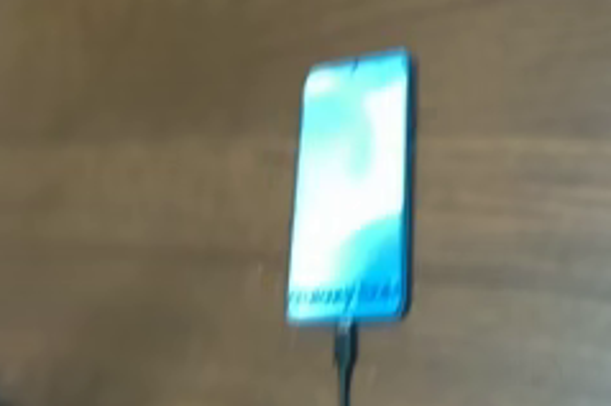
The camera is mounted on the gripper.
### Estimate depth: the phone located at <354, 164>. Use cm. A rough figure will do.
Approximately 49 cm.

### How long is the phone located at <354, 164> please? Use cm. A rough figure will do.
I'd put the phone located at <354, 164> at 16 cm.

